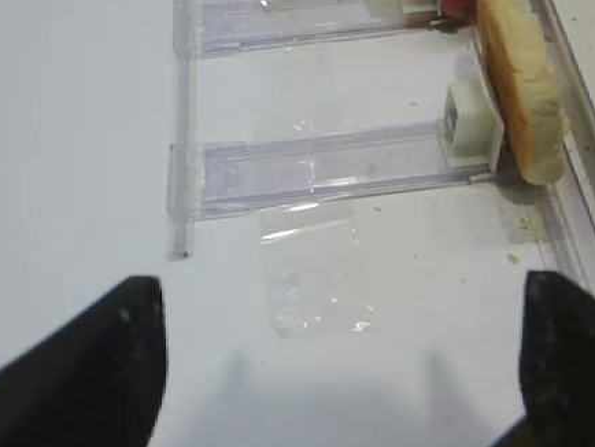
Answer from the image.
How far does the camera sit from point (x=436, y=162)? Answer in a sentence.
Looking through the camera, point (x=436, y=162) is about 27.2 cm away.
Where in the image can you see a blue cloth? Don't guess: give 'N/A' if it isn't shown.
N/A
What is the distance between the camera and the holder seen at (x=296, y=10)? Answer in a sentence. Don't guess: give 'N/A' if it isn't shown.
Looking through the camera, the holder seen at (x=296, y=10) is about 31.5 cm away.
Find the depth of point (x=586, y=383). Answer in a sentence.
The depth at point (x=586, y=383) is 9.5 cm.
